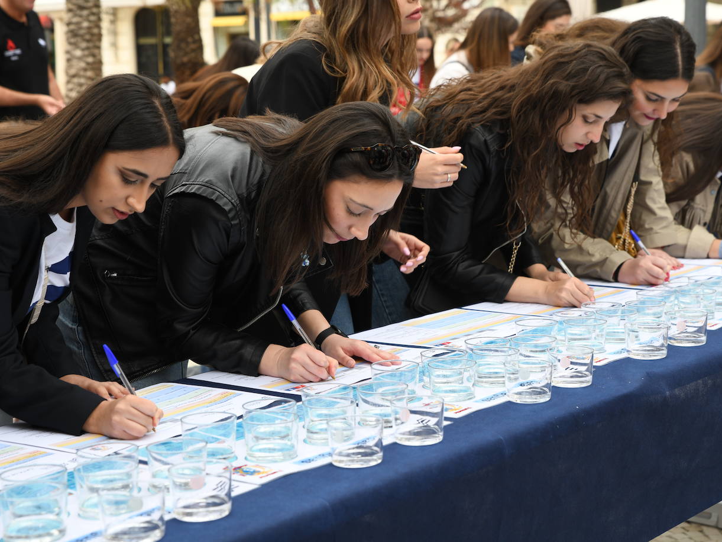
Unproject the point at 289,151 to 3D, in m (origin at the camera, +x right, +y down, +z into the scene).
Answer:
(-0.18, -0.30, 2.35)

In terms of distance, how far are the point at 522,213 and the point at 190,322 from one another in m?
1.41

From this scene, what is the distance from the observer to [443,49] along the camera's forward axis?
20470 mm

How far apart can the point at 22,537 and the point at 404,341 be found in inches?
54.7

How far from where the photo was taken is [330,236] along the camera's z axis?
7.67 ft

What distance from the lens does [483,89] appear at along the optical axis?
3397mm

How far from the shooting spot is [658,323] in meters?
2.34

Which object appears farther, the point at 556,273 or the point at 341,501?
the point at 556,273

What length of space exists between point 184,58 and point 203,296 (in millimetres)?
11640

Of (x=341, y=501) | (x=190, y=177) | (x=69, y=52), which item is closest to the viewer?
(x=341, y=501)

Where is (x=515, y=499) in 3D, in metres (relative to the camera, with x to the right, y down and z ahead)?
(0.29, 0.42, 1.71)

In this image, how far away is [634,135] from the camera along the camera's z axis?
12.5 ft

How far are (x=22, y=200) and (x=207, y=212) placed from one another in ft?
1.58

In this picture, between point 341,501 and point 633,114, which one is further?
point 633,114

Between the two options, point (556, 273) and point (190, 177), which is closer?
point (190, 177)

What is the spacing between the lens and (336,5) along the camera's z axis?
9.94ft

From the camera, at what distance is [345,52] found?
3025 mm

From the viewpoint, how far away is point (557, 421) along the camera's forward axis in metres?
1.80

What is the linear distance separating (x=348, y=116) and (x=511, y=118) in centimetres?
112

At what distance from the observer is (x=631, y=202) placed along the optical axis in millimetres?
3904

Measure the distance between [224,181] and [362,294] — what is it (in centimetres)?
123

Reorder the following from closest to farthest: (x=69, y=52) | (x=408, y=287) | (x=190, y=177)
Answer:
1. (x=190, y=177)
2. (x=408, y=287)
3. (x=69, y=52)

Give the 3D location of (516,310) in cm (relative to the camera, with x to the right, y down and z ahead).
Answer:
(50, 13, 299)
